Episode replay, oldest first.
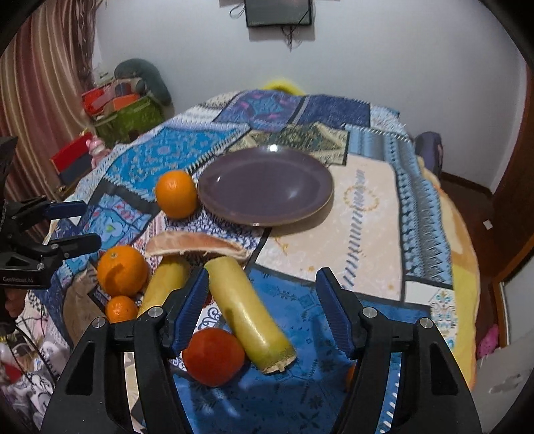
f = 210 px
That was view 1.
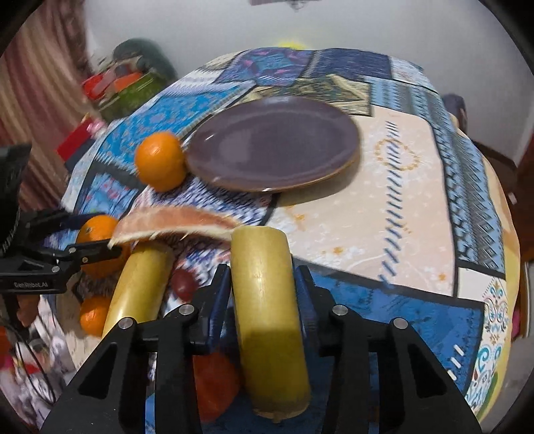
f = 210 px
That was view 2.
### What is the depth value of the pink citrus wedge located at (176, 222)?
The pink citrus wedge located at (176, 222) sits about 14.2 centimetres away.

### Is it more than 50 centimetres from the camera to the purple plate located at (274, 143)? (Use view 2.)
no

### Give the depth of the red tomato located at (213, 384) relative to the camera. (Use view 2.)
Somewhere near 7.9 centimetres.

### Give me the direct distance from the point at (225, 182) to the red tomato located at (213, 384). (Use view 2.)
approx 15.0 centimetres

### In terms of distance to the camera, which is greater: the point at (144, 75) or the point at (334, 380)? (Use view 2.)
The point at (144, 75) is farther.

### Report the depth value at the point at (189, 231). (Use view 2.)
About 13.7 centimetres.

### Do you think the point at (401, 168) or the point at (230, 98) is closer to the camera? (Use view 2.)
The point at (401, 168) is nearer.

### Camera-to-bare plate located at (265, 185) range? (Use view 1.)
I'd estimate 29.7 centimetres.

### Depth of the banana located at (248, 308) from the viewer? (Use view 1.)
15.8 centimetres, roughly.

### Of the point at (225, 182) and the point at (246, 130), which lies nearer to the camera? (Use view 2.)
Closer: the point at (225, 182)

